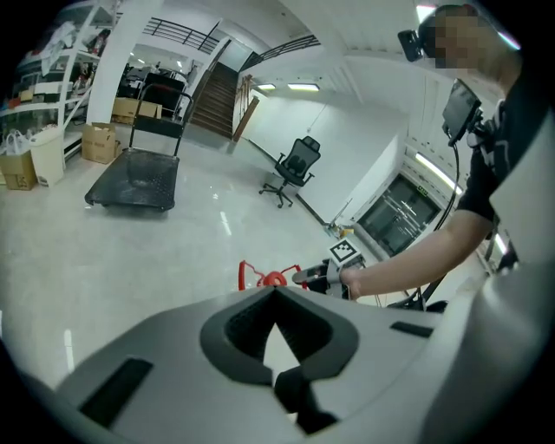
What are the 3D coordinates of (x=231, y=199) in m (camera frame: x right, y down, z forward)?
(-0.529, -0.270, 1.498)

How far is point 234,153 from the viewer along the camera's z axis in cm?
206.3

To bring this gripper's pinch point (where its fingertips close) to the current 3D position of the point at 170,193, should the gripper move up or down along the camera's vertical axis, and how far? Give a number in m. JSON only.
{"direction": "up", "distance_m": 0.262}

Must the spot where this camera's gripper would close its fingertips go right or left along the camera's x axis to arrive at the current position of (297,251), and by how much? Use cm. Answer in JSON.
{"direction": "right", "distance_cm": 23.6}

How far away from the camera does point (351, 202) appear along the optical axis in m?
2.687

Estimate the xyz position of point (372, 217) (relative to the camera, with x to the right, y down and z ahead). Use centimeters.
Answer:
(343.6, -18.9, 403.6)

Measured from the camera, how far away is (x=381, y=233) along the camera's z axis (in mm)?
3787

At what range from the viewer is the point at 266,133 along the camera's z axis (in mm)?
4213

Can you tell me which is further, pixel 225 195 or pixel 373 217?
pixel 373 217

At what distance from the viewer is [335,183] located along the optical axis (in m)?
2.527

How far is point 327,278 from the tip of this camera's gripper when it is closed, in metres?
0.245

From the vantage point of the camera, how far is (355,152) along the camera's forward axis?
220.2 centimetres

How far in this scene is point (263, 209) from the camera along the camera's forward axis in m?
1.761

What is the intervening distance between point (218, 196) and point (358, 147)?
2700 millimetres

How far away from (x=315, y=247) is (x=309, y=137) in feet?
6.055

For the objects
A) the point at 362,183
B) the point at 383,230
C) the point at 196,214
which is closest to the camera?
the point at 196,214

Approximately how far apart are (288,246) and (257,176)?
146.3cm

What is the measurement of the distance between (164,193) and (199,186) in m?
0.627

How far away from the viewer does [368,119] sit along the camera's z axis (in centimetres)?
193.2

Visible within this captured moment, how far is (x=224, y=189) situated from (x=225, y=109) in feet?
11.614

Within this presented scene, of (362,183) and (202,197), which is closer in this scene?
(202,197)

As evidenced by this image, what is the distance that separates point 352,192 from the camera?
233.2 cm

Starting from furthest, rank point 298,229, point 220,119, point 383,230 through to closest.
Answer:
point 383,230, point 220,119, point 298,229

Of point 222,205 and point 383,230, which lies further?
point 383,230

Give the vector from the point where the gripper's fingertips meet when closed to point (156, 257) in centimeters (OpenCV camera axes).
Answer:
(-71.3, 15.2, 49.4)

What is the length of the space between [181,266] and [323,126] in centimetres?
373.4

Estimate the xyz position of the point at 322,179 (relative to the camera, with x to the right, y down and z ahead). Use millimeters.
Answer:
(1027, -945, 2730)
